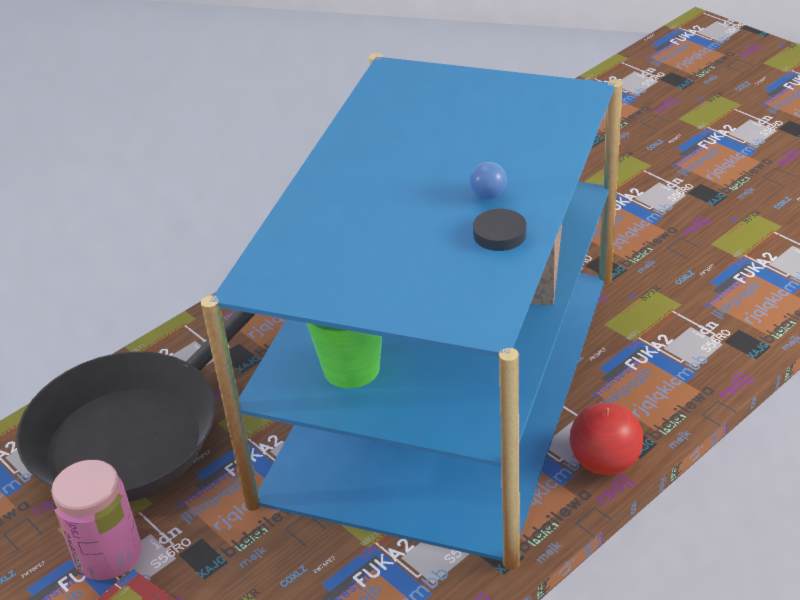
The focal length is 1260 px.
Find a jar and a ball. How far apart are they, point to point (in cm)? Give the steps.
Jar: at (96, 519), depth ≈ 132.3 cm
Ball: at (488, 180), depth ≈ 133.4 cm
Gap across the image ≈ 54.6 cm
Depth gap = 133.4 - 132.3 = 1.1 cm
Distance = √(gap across the image² + depth gap²) = √(54.6² + 1.1²) = 54.6 cm
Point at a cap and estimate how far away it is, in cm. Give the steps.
Location: (499, 229)
Edges: (473, 230), (526, 230)
Size in the image = 526 - 473 = 53 px
Real size ≈ 5.4 cm
Distance from the camera = focal length × real size / size in the image = 1260 × 5.4 / 53 = 128.4 cm
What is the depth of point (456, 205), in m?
1.36
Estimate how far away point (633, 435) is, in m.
1.42
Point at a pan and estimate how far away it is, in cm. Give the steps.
Location: (124, 416)
Edges: (17, 444), (215, 412)
Size in the image = √((215 - 17)² + (444 - 412)²) = 201 px
Real size ≈ 23.8 cm
Distance from the camera = focal length × real size / size in the image = 1260 × 23.8 / 201 = 149.2 cm
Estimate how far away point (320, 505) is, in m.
1.45
